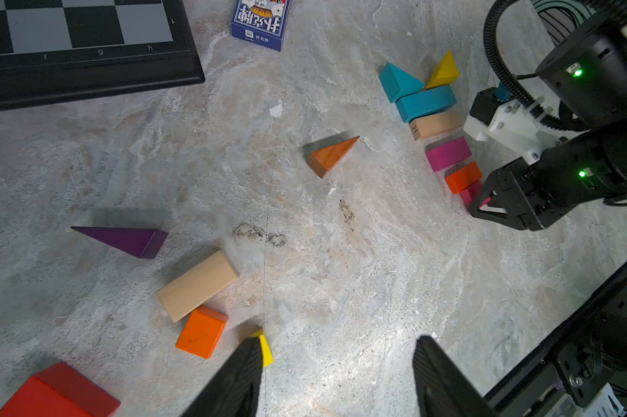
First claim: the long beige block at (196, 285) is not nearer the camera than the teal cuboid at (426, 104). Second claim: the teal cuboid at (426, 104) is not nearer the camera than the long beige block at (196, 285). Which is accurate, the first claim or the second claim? The second claim.
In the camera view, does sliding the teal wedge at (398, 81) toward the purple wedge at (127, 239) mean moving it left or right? Left.
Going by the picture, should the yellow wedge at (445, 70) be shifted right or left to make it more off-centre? Right.
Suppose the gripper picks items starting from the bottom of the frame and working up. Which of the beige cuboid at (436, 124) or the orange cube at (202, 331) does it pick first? The orange cube.
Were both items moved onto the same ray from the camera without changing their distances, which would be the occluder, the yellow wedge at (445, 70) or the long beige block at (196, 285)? The long beige block.
